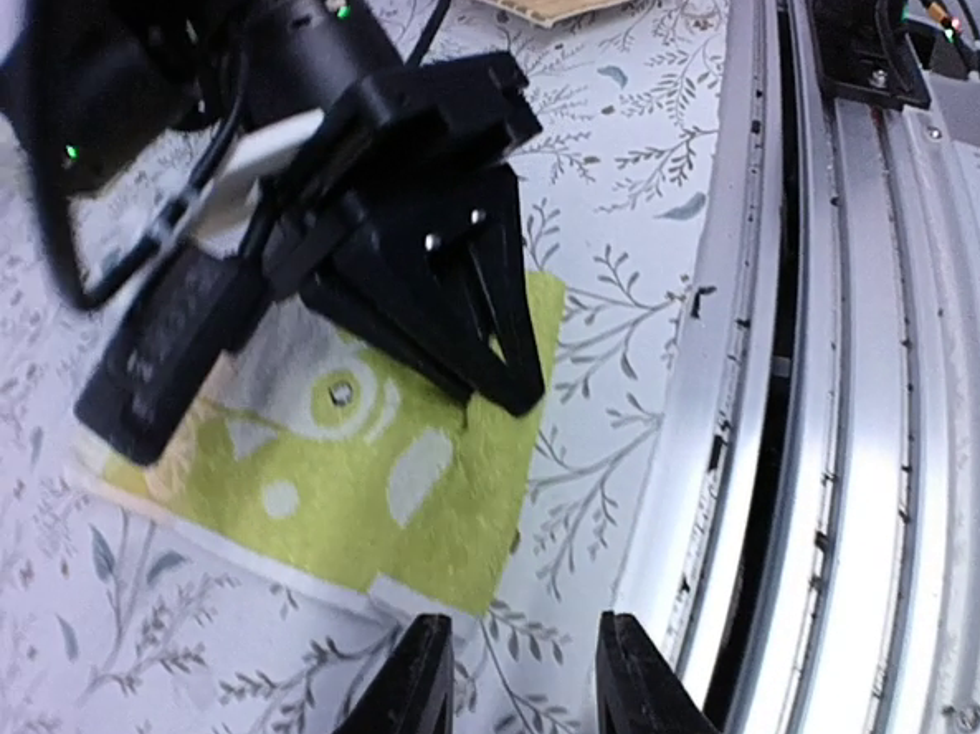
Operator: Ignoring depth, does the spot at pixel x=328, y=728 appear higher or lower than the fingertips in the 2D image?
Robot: lower
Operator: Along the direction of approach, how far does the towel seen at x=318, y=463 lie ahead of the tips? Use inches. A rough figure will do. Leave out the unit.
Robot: 4
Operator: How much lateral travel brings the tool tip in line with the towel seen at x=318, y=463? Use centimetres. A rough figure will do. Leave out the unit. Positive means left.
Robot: 7
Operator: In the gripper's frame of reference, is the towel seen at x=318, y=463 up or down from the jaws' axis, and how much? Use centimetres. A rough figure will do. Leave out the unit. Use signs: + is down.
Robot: 3
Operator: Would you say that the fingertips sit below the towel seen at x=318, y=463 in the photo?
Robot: yes
